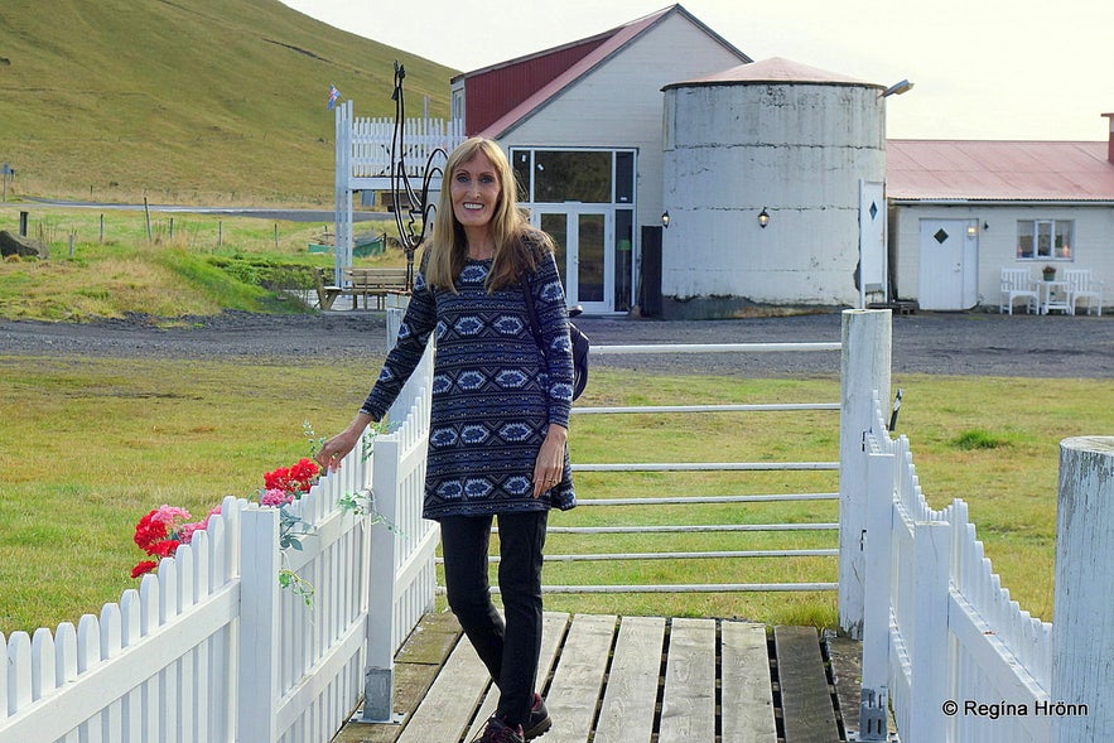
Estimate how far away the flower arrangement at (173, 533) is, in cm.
461.3
